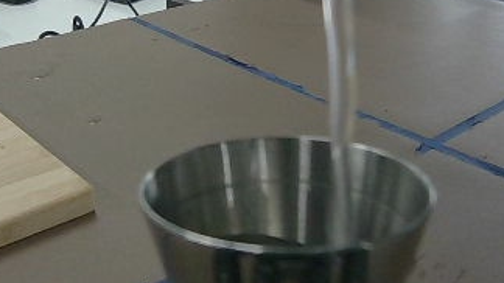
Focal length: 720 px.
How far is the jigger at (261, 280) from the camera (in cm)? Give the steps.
Physical size ≈ 3.5 cm
Endpoints: (170, 280), (403, 280)
Apparent size = 403 - 170 = 233 px
Distance from the camera = focal length · physical size / apparent size = 720 · 3.5 / 233 = 10.8 cm
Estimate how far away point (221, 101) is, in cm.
60.9
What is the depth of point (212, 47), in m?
0.737
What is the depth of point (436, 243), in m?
0.424
